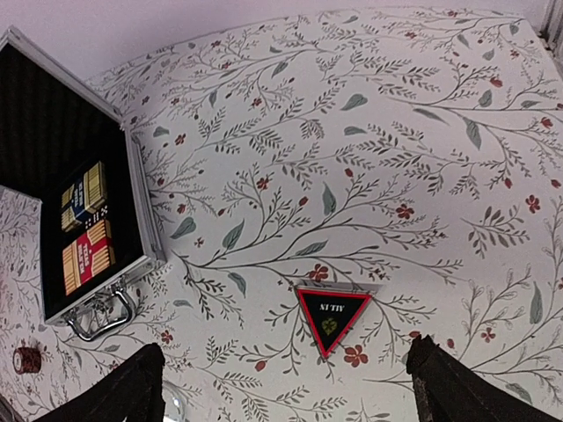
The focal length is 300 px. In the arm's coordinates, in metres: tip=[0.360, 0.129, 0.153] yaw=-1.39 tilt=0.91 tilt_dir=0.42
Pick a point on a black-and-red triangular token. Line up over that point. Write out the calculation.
Black-and-red triangular token: at (331, 311)
Spot straight below the gripper: (339, 347)
Error right in the picture: about -0.004 m
Error up in the picture: about 0.029 m
Picture right, in the arm's axes = (cos(yaw), sin(yaw)) = (cos(-1.39), sin(-1.39)) = (0.180, -0.984)
Picture up, in the arm's axes = (-sin(yaw), cos(yaw)) = (0.984, 0.180)
Move = error right * picture right + error up * picture up = -0.004 * (0.180, -0.984) + 0.029 * (0.984, 0.180) = (0.028, 0.009) m
Target = tip + move = (0.360, 0.129) + (0.028, 0.009) = (0.388, 0.138) m
Length of the move = sqrt(0.028^2 + 0.009^2) = 0.029 m
Lined up before moving (within 0.02 m)? 0.029 >= 0.02, so no
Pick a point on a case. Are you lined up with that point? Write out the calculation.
Case: at (59, 129)
Spot straight below the gripper: (339, 347)
Error right in the picture: about -0.313 m
Error up in the picture: about 0.237 m
Picture right, in the arm's axes = (cos(yaw), sin(yaw)) = (cos(-1.39), sin(-1.39)) = (0.180, -0.984)
Picture up, in the arm's axes = (-sin(yaw), cos(yaw)) = (0.984, 0.180)
Move = error right * picture right + error up * picture up = -0.313 * (0.180, -0.984) + 0.237 * (0.984, 0.180) = (0.177, 0.351) m
Target = tip + move = (0.360, 0.129) + (0.177, 0.351) = (0.537, 0.480) m
Length of the move = sqrt(0.177^2 + 0.351^2) = 0.393 m
Lined up (within 0.02 m)? 0.393 >= 0.02, so no
